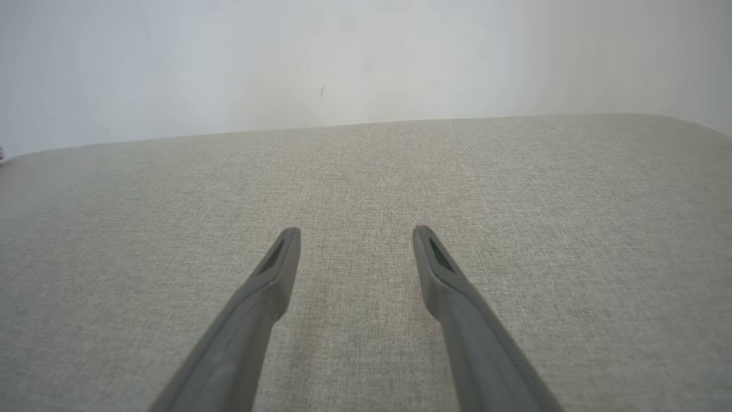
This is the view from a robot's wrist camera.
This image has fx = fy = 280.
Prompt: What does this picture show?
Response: Two grey gripper fingers reach over a plain beige, fabric-like surface with a pale wall behind it.

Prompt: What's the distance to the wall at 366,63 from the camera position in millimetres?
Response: Around 442 mm.

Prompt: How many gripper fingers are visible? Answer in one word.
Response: Two

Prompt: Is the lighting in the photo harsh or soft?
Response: The lighting is soft, with no harsh shadows.

